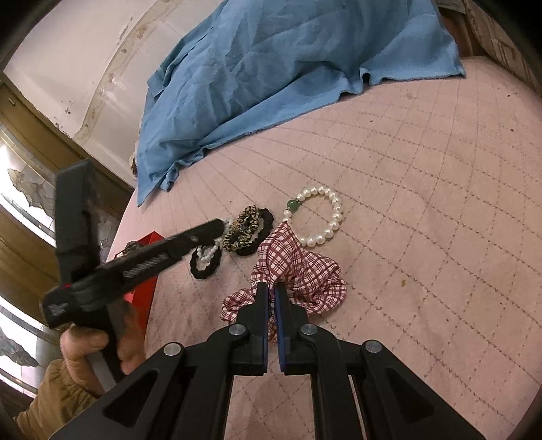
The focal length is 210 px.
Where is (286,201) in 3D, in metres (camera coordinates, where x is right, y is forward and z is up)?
(0.022, 0.242, 0.038)

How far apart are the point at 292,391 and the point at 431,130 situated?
30.1cm

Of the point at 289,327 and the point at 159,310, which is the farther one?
the point at 159,310

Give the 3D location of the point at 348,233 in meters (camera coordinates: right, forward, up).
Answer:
(0.072, 0.177, 0.001)

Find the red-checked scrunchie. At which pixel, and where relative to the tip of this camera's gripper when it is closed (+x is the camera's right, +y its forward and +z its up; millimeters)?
(298,274), offset (19, 5, 10)

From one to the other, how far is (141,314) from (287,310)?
0.982 feet

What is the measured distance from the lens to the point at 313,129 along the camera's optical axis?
286mm

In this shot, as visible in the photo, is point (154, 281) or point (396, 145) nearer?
point (396, 145)

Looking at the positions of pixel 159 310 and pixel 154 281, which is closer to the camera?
pixel 159 310

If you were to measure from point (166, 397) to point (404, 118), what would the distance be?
1.067 ft

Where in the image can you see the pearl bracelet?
(317, 217)

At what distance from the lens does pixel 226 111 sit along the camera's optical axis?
1.367ft

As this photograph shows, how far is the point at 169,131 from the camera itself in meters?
0.467

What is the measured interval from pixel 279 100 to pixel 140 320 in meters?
0.482

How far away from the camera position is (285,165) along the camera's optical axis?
279 mm

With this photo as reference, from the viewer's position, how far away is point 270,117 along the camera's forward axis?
0.379m

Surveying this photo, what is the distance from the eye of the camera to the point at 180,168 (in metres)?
0.559

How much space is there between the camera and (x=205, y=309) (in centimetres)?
22.8

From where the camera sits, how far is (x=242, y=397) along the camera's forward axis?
14.5cm
